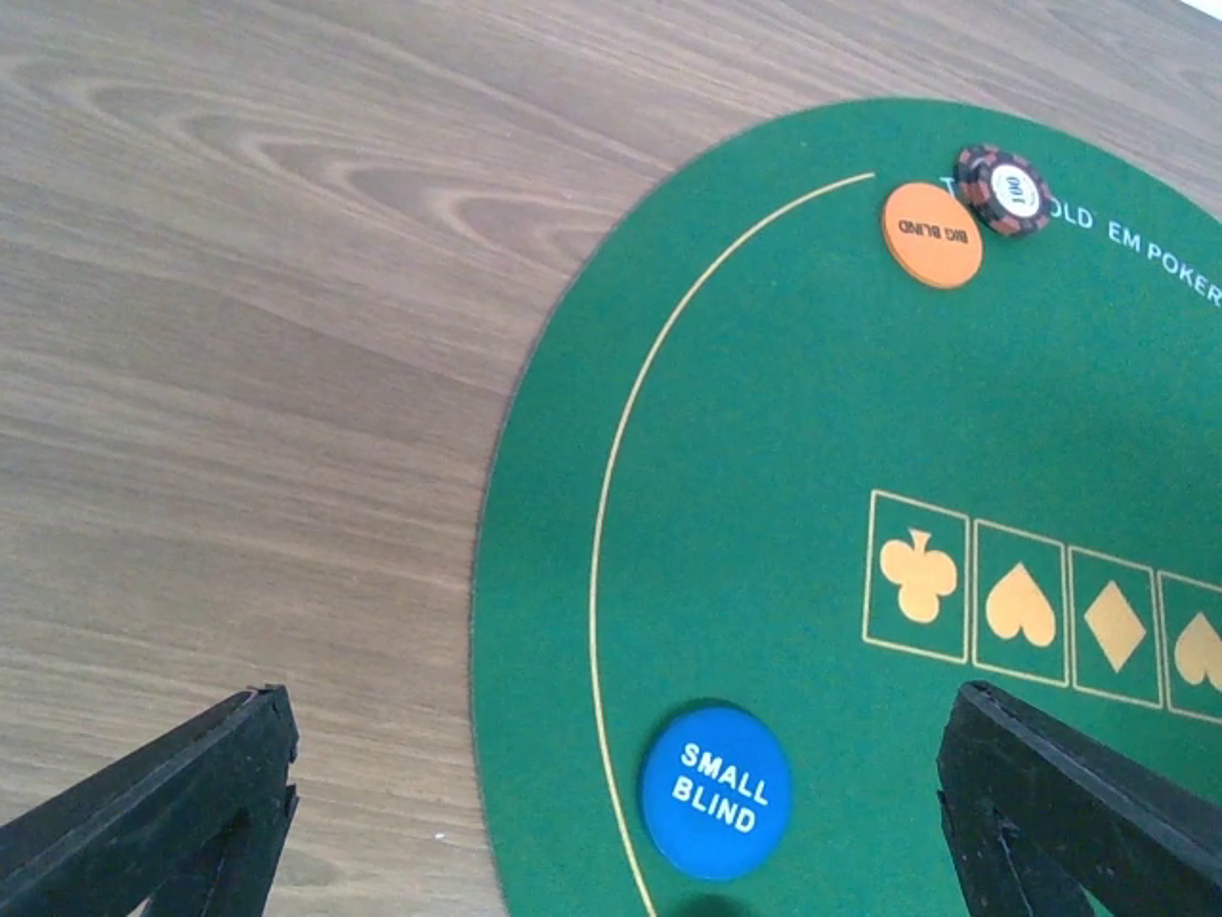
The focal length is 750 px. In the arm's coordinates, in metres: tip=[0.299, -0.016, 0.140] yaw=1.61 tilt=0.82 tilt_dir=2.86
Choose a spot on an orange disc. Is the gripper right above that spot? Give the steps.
Orange disc: pixel (930, 234)
Going straight down, the gripper lands at: (475, 725)
Error right in the picture: about 0.182 m
Error up in the picture: about 0.193 m
Picture right, in the arm's axes = (cos(yaw), sin(yaw)) = (cos(1.61), sin(1.61)) = (-0.039, 0.999)
Picture up, in the arm's axes = (-sin(yaw), cos(yaw)) = (-0.999, -0.039)
Move = error right * picture right + error up * picture up = 0.182 * (-0.039, 0.999) + 0.193 * (-0.999, -0.039) = (-0.200, 0.174) m
Goal = tip + move = (0.299, -0.016) + (-0.200, 0.174) = (0.099, 0.158) m
Distance to move = sqrt((-0.200)^2 + 0.174^2) = 0.265 m
Lined up (within 0.02 m)? 0.265 >= 0.02, so no
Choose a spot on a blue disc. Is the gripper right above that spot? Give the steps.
Blue disc: pixel (715, 774)
Going straight down, the gripper lands at: (475, 725)
Error right in the picture: about 0.070 m
Error up in the picture: about -0.015 m
Picture right, in the arm's axes = (cos(yaw), sin(yaw)) = (cos(1.61), sin(1.61)) = (-0.039, 0.999)
Picture up, in the arm's axes = (-sin(yaw), cos(yaw)) = (-0.999, -0.039)
Move = error right * picture right + error up * picture up = 0.070 * (-0.039, 0.999) + (-0.015) * (-0.999, -0.039) = (0.012, 0.071) m
Goal = tip + move = (0.299, -0.016) + (0.012, 0.071) = (0.311, 0.055) m
Distance to move = sqrt(0.012^2 + 0.071^2) = 0.072 m
Lined up (within 0.02 m)? 0.072 >= 0.02, so no
